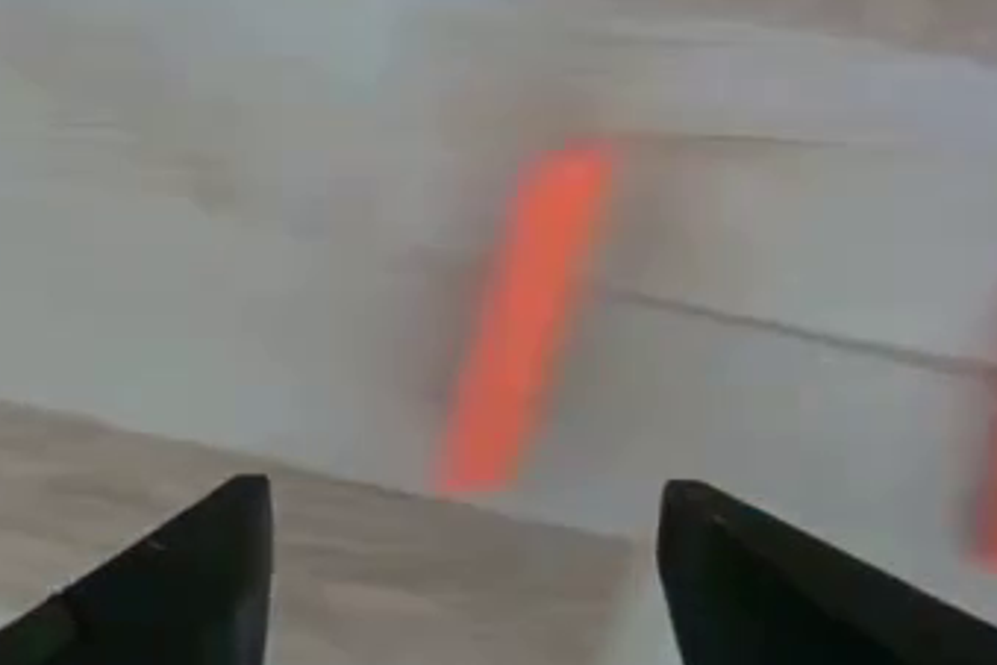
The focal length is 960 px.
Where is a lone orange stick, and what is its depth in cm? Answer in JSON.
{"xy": [524, 313], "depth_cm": 15.7}
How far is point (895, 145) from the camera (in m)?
0.14
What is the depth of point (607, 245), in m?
0.15
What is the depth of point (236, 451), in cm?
17.6
